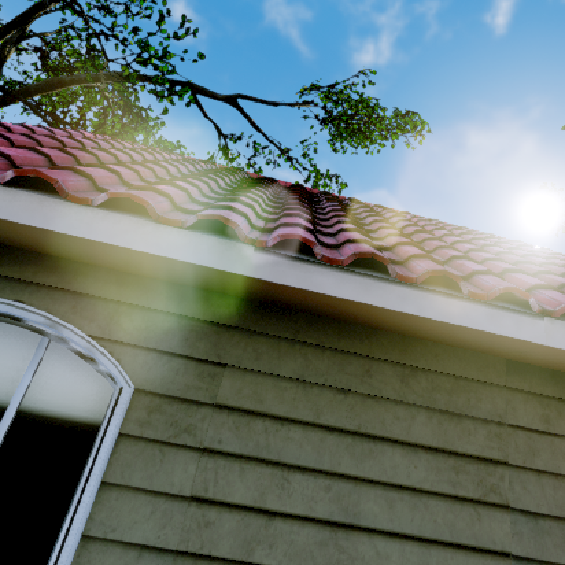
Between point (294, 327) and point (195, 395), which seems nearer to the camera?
point (195, 395)

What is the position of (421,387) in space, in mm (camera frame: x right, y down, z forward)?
(987, 725, 3127)

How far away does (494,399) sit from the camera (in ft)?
10.3

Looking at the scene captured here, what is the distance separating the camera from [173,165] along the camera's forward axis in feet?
17.1

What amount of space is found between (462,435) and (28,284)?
3.07m

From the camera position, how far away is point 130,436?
2.87 meters

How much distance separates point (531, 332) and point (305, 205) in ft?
8.00

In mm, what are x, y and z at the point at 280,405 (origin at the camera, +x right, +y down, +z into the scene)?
(2, 775, 2998)

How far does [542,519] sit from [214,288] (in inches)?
104

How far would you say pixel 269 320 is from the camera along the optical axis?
3169 millimetres

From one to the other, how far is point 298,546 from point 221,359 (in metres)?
1.15

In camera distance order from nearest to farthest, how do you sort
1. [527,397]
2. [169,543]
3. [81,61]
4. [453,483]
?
[169,543] < [453,483] < [527,397] < [81,61]

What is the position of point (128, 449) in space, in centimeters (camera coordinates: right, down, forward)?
(-88, 95, 285)

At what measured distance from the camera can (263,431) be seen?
9.66ft

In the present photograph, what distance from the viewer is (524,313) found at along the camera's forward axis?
113 inches

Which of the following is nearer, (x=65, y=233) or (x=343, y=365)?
(x=65, y=233)

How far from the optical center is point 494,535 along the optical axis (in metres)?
2.88

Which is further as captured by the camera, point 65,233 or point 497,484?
point 497,484

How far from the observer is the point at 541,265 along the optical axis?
16.3ft

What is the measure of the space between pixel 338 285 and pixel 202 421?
1.18 metres

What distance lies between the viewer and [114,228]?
9.06 feet

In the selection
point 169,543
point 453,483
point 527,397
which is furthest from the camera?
point 527,397

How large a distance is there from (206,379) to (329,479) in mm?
990
